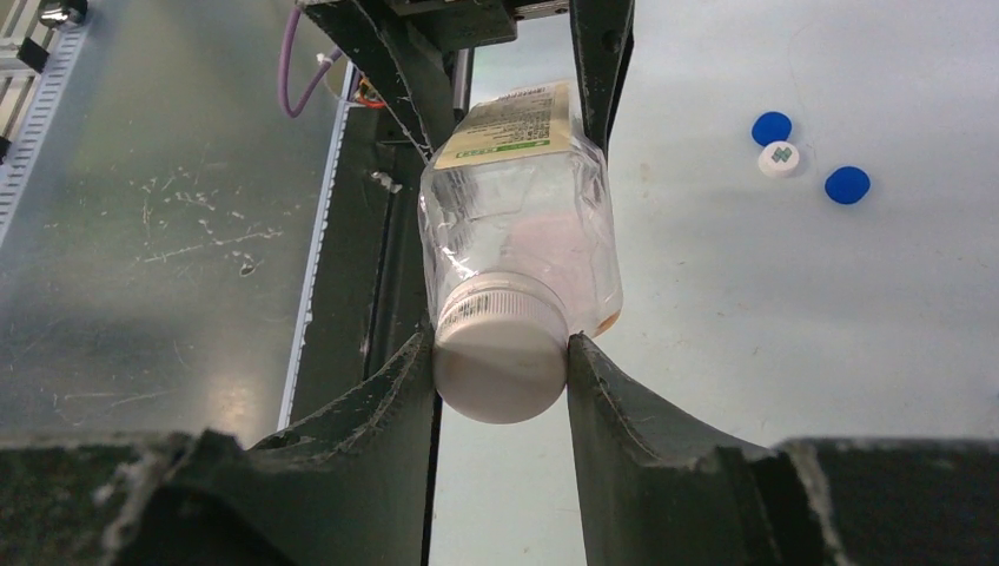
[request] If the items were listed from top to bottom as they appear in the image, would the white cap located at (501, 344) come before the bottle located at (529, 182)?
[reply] No.
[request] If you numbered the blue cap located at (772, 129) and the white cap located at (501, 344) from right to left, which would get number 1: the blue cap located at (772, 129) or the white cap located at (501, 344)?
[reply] The blue cap.
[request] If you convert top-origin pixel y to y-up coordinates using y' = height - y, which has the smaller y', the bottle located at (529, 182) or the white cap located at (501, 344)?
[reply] The white cap.
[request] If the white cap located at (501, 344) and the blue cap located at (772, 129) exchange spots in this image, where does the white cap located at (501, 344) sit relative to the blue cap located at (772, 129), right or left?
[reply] Right.
